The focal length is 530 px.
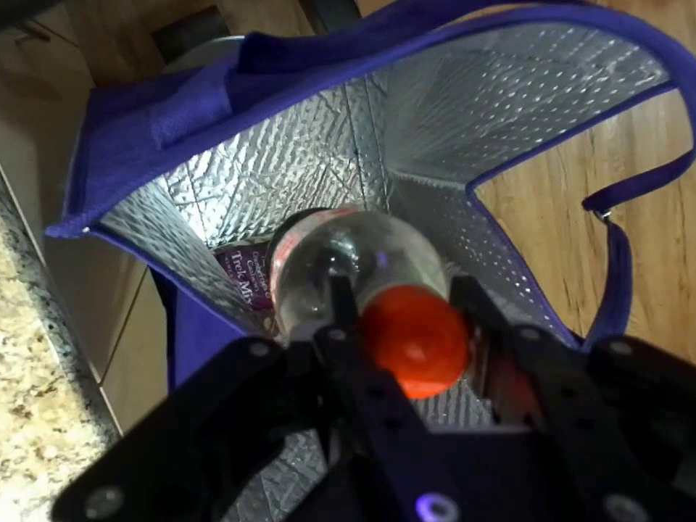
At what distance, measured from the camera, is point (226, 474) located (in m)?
0.101

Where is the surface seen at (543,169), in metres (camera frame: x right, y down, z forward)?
(0.503, -0.238, 1.421)

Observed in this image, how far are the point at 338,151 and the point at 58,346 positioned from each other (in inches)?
14.11

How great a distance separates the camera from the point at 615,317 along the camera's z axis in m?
0.308

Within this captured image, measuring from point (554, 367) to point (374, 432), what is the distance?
0.046m

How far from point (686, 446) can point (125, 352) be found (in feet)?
1.541

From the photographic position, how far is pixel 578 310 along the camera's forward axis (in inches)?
62.23

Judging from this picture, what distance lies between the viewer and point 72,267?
41.7 centimetres

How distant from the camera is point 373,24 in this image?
0.399 m

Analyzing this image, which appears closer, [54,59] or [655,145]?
[54,59]

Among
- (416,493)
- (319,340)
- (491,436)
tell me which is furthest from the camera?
(319,340)

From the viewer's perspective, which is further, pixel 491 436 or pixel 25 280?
pixel 25 280

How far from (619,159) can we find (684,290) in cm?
48.2

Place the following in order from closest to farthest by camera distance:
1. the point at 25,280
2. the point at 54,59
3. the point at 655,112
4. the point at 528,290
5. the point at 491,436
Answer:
the point at 491,436 → the point at 528,290 → the point at 25,280 → the point at 54,59 → the point at 655,112

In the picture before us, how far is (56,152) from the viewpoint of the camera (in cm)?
60.7

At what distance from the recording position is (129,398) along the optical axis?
0.461 metres

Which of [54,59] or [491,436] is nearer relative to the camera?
[491,436]

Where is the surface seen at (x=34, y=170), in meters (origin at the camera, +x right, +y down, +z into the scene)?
(-0.314, -0.091, 0.511)

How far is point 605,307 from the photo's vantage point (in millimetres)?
320

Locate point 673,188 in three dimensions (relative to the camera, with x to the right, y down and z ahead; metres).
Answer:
(0.891, -0.200, 1.533)

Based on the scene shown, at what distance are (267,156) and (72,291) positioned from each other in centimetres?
26.4

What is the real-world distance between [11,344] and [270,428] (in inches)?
13.30

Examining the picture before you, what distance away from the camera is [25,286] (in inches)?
14.23
